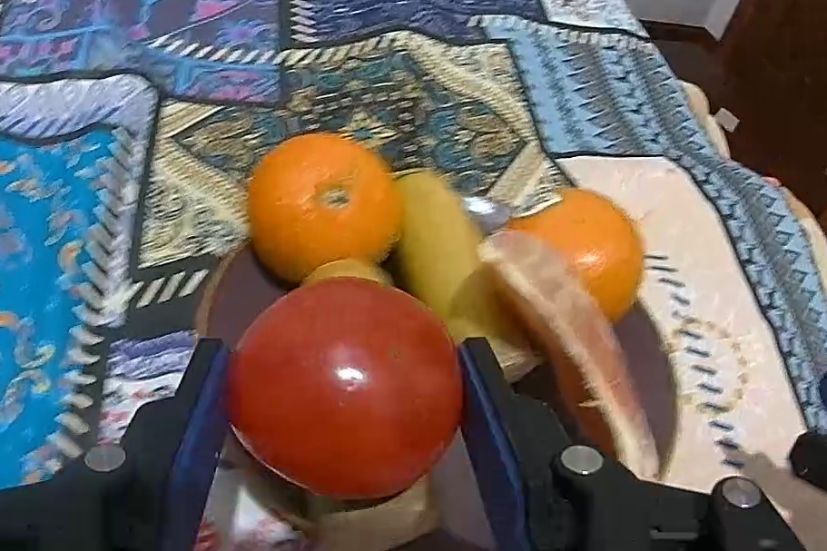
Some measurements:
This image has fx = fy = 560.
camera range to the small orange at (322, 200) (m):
0.21
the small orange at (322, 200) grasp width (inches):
2
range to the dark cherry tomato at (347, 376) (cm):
10
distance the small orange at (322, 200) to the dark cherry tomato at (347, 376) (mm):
119
